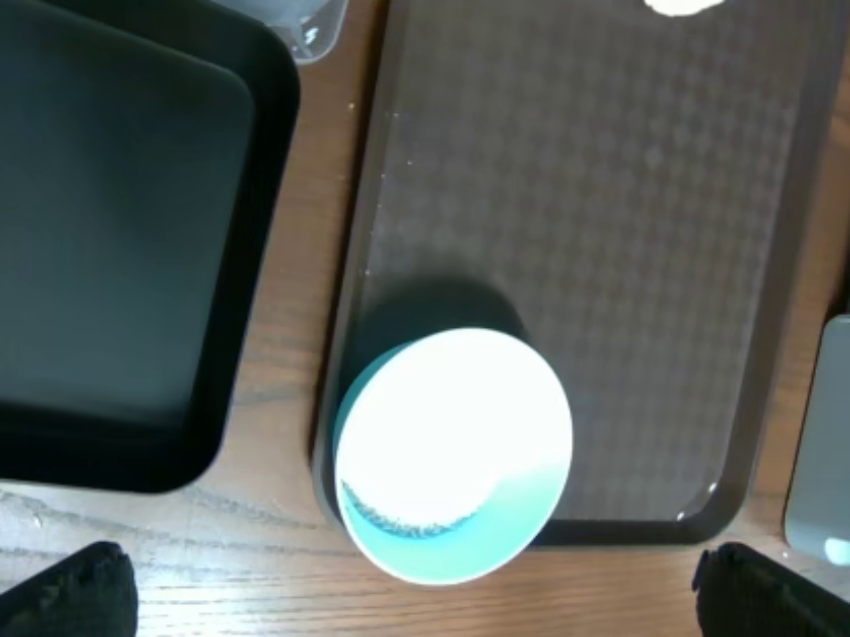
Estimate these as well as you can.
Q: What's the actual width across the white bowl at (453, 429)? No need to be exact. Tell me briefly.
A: Something like 0.12 meters.
